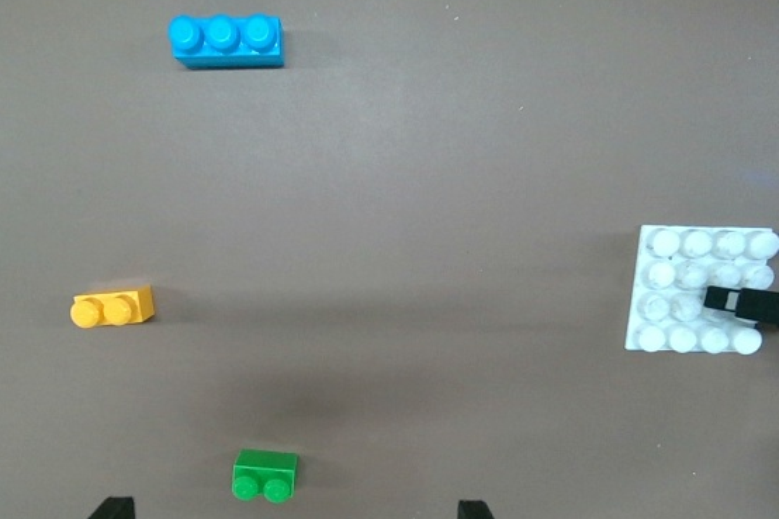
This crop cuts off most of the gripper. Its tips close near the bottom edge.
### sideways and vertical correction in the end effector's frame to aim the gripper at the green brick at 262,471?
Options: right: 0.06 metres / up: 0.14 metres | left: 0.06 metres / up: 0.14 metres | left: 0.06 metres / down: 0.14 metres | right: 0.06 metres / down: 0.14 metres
left: 0.06 metres / down: 0.14 metres

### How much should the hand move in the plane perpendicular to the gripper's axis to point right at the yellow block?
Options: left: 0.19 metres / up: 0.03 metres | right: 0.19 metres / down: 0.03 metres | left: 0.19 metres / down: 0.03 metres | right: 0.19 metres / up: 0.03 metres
left: 0.19 metres / up: 0.03 metres

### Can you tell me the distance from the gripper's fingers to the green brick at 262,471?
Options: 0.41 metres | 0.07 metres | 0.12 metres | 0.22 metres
0.41 metres

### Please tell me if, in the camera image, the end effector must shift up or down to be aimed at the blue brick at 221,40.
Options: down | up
up

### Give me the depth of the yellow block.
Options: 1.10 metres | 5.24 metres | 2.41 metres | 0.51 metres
0.51 metres

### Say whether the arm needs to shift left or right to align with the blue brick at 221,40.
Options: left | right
left

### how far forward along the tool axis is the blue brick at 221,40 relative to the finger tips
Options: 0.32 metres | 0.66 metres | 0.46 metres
0.32 metres

